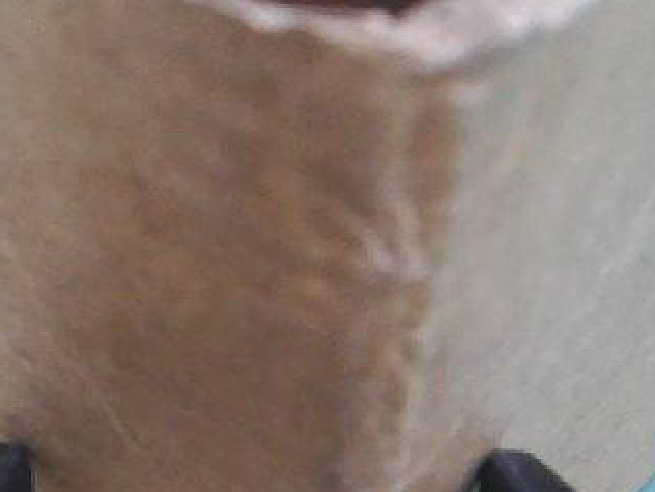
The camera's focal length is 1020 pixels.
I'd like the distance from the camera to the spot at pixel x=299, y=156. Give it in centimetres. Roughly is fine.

Approximately 7 cm

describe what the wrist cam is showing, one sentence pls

A blurry close-up of a creased brown surface that looks like cardboard, with a pale ragged edge at the top, a greyer side on the right and dark gripper tips at the bottom corners.

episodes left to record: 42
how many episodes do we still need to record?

42 episodes

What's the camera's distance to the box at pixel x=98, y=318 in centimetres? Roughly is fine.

Approximately 9 cm

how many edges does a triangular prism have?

A triangular prism has 9 edges.

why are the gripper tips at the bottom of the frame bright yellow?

They aren't yellow, the tips at the bottom corners are dark, close to black.

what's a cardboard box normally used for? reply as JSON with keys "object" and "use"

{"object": "cardboard box", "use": "storing, packing or shipping items"}

